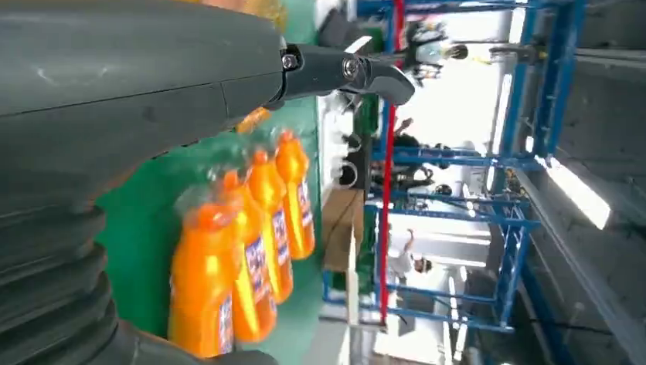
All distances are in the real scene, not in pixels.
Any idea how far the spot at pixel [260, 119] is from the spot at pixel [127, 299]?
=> 34.7 centimetres.
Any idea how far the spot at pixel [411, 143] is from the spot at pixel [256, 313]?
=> 244.8 centimetres.
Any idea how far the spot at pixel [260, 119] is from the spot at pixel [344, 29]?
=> 52.7 centimetres.
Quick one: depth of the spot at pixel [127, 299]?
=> 33.5 centimetres.
